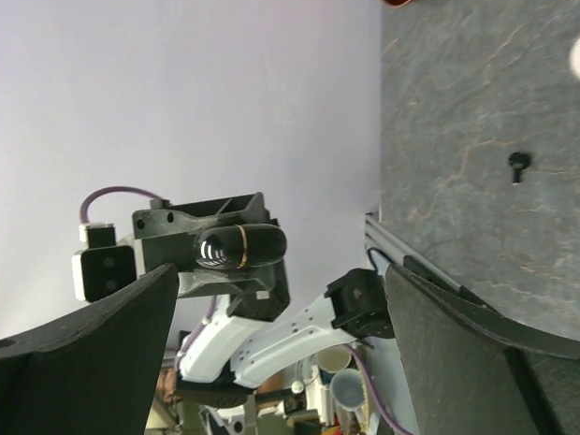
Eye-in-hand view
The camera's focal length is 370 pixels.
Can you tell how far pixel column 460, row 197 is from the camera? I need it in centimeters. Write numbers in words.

forty-five centimetres

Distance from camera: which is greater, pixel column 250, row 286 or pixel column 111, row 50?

pixel column 111, row 50

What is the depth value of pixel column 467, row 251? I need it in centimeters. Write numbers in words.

forty-five centimetres

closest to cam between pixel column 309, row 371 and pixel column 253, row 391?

pixel column 253, row 391

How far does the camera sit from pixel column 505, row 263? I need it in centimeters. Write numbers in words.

thirty-eight centimetres

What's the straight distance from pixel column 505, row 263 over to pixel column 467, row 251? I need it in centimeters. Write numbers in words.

seven centimetres

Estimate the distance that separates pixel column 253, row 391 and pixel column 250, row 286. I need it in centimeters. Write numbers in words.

thirty-eight centimetres

